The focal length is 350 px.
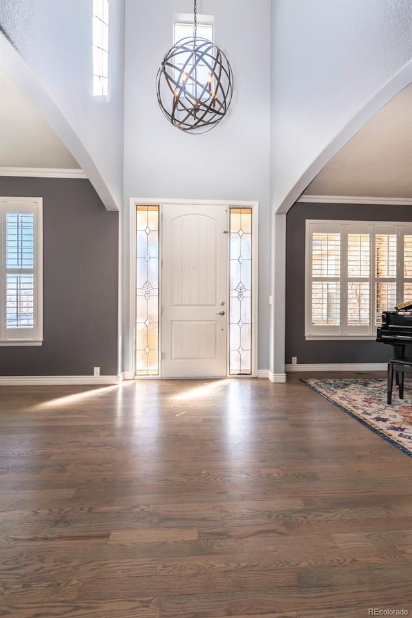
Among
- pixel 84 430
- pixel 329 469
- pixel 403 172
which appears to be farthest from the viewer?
pixel 403 172

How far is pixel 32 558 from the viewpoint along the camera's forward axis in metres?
1.62

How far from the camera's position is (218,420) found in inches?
137

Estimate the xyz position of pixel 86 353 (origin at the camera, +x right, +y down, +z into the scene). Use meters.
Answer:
(-1.67, 0.62, 4.89)

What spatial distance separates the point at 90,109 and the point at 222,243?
2552 mm

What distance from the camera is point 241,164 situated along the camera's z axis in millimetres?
5152

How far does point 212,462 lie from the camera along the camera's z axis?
2.56 metres

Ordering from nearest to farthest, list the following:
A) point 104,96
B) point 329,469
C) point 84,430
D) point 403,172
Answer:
point 329,469 → point 84,430 → point 104,96 → point 403,172

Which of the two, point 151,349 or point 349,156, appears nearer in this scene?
point 349,156

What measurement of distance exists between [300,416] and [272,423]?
1.29 ft

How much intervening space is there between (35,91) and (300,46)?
312 centimetres

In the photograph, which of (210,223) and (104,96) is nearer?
(104,96)

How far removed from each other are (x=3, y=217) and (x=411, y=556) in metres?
5.45

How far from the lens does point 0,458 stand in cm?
263

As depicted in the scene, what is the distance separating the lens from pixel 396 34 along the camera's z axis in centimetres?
195

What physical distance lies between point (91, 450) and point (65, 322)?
2520 mm

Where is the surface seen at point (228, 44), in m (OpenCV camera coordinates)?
(0.33, -3.88, 5.11)

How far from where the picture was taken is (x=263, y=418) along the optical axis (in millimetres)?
3514

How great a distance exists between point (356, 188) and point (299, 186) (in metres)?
1.89

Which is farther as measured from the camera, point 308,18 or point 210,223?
point 210,223

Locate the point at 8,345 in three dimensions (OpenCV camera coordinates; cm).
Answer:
(-271, 50, 480)

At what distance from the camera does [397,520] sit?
6.27 ft

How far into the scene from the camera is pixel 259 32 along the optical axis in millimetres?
5152
